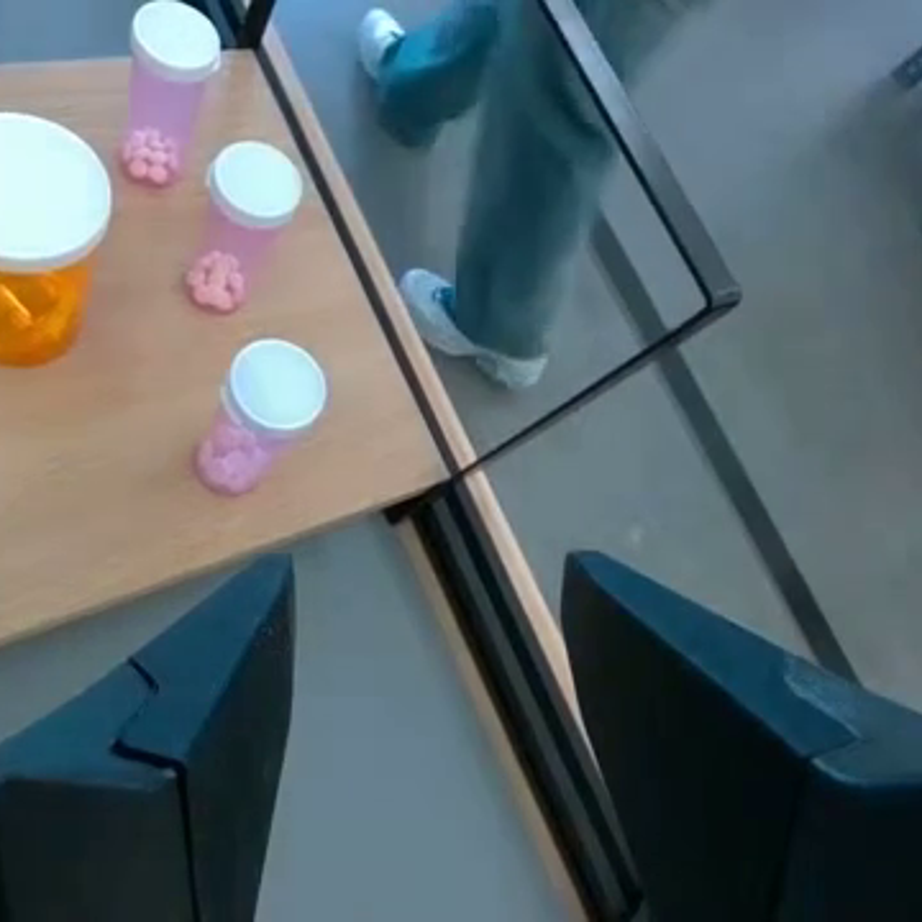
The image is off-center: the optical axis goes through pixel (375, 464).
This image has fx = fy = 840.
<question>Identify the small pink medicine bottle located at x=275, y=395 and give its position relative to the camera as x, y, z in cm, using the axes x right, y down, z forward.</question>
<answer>(-2.3, -1.7, 22.0)</answer>
